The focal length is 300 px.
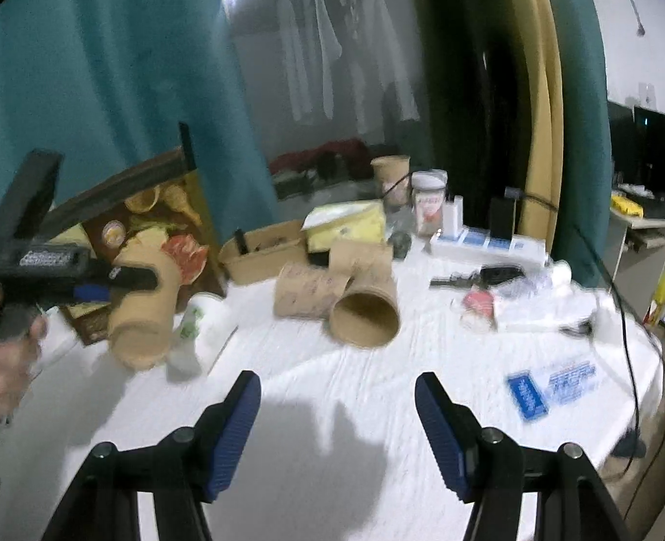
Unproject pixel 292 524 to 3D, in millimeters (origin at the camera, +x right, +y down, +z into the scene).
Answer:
(-31, 191, 164)

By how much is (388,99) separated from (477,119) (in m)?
0.45

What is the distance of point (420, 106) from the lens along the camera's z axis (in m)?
1.07

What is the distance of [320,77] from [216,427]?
1.24 m

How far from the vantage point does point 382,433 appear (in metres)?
0.23

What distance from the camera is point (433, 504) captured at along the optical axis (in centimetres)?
16.1

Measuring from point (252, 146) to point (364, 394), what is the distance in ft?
1.45

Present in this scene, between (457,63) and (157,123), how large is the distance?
97.3 cm

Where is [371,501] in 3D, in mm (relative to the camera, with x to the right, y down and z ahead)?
(30, 173, 174)

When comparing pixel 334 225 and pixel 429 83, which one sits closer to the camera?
pixel 334 225

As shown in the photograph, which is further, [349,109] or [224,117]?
[349,109]

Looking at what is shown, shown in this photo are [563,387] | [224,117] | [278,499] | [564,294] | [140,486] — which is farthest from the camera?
[224,117]

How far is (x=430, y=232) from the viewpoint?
536mm

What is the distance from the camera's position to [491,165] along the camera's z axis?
0.87m

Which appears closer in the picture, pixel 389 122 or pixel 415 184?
pixel 415 184

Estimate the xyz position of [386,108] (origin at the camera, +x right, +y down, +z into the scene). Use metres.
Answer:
(0.231, -0.721, 1.162)

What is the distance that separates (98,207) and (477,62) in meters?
1.08

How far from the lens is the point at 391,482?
7.29 inches

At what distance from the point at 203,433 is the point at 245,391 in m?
0.03

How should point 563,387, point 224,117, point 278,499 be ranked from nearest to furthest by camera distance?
point 278,499
point 563,387
point 224,117

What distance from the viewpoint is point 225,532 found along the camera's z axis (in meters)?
0.16

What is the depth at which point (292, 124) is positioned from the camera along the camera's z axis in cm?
104.6

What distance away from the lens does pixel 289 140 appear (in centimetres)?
103.9
